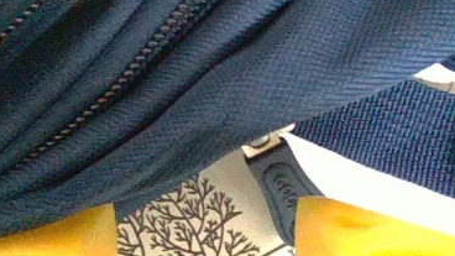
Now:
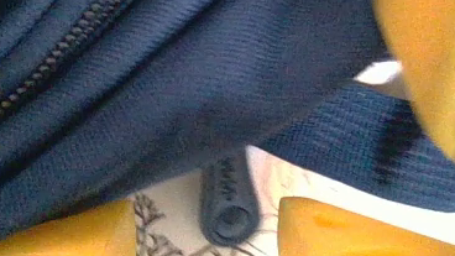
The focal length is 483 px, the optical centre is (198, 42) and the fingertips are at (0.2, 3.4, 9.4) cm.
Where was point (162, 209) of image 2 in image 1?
[238, 207]
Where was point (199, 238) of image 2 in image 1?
[274, 235]
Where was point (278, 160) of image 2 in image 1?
[349, 161]
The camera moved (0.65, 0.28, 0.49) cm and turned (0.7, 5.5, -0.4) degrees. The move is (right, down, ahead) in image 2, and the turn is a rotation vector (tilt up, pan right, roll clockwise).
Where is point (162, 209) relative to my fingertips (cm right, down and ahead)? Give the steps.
In image 1: (238, 207)
Lens distortion: small
Corrected for the turn = (238, 207) rotated by (-0.7, -5.5, 0.4) degrees = (190, 213)
Disparity in x = 190 - 162 = 28 px
Pixels from centre = 190 - 198 = -8 px
Depth = (focal length * move right - pixels from centre * move ahead) / disparity = (483 * 0.65 - (-8) * 0.49) / 28 = (313.95 - (-3.92)) / 28 = 317.87 / 28 = 11.4 cm
Right of the camera = (x - centre x) * depth / focal length = (162 - 198) * 11.4 / 483 = -0.8 cm
Down from the camera = (y - centre y) * depth / focal length = (209 - 42) * 11.4 / 483 = 3.9 cm
Offset = (right, down, depth) - fingertips = (-0.8, 3.9, 11.4) - (0.2, 3.4, 9.4) = (-1.0, 0.5, 2.0) cm
Is that point where the fingertips would close? no
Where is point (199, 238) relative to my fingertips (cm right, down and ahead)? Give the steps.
In image 1: (274, 235)
Lens distortion: small
Corrected for the turn = (274, 235) rotated by (-0.7, -5.5, 0.4) degrees = (226, 240)
Disparity in x = 226 - 199 = 27 px
Pixels from centre = 226 - 198 = 28 px
Depth = (focal length * move right - pixels from centre * move ahead) / disparity = (483 * 0.65 - 28 * 0.49) / 27 = (313.95 - 13.72) / 27 = 300.23 / 27 = 11.1 cm
Right of the camera = (x - centre x) * depth / focal length = (199 - 198) * 11.1 / 483 = 0.0 cm
Down from the camera = (y - centre y) * depth / focal length = (238 - 42) * 11.1 / 483 = 4.5 cm
Offset = (right, down, depth) - fingertips = (0.0, 4.5, 11.1) - (0.2, 3.4, 9.4) = (-0.2, 1.1, 1.7) cm
Is that point where the fingertips would close? maybe
